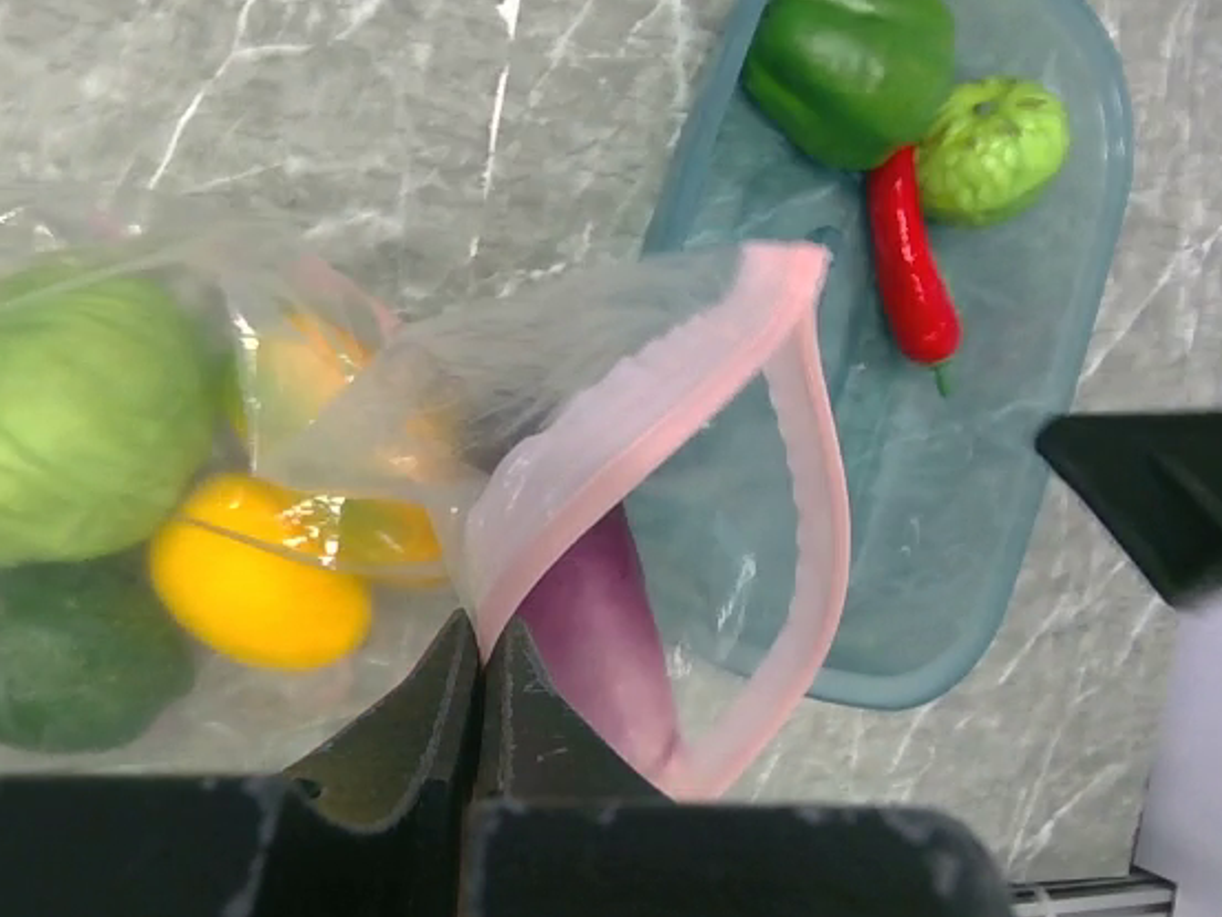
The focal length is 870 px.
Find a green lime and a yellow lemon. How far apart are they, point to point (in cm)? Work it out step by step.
Green lime: pixel (995, 149), depth ≈ 42.5 cm
Yellow lemon: pixel (268, 608), depth ≈ 29.7 cm
Gap across the image ≈ 38.8 cm
Depth gap = 42.5 − 29.7 = 12.8 cm
Straight-line distance = √(gap across the image² + depth gap²) = √(38.8² + 12.8²) = 40.9 cm
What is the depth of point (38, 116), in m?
0.311
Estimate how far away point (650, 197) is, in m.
0.419
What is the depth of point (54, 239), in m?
0.317
